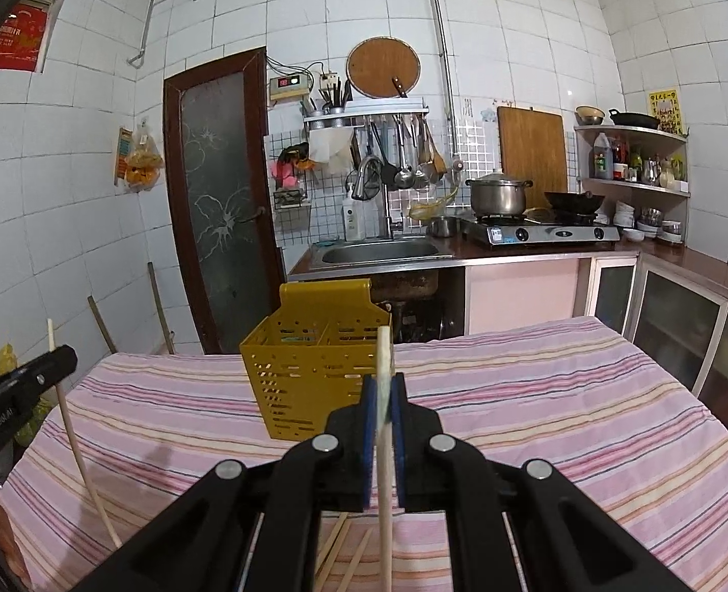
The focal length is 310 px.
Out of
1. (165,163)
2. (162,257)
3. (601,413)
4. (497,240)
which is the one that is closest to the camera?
(601,413)

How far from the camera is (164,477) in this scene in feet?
0.864

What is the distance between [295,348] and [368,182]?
1.231m

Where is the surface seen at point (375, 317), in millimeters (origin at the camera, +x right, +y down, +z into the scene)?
(13, 24, 351)

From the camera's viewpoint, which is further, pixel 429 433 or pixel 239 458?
pixel 239 458

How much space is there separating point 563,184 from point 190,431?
1.933 m

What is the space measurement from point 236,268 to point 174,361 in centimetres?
123.0

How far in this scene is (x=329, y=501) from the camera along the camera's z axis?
0.061 metres

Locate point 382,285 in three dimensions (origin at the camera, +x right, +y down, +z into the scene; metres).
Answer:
(0.066, -0.037, 1.140)

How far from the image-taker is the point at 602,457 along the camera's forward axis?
0.723 ft

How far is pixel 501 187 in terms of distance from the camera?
1.109 meters

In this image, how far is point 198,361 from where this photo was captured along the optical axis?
20.12 inches

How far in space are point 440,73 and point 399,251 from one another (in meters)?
1.005

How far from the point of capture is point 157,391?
418 millimetres

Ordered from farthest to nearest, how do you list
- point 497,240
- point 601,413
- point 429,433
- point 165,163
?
point 165,163
point 497,240
point 601,413
point 429,433

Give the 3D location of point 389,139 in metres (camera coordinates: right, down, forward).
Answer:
(0.113, -0.737, 1.353)

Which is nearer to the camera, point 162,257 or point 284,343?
point 284,343

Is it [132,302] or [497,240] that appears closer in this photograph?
[497,240]

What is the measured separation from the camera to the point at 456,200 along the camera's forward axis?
4.884 ft

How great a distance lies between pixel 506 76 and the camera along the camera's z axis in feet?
4.197

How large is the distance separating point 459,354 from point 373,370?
21.7 cm

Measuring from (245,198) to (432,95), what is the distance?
3.613 ft

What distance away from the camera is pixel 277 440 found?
334 millimetres
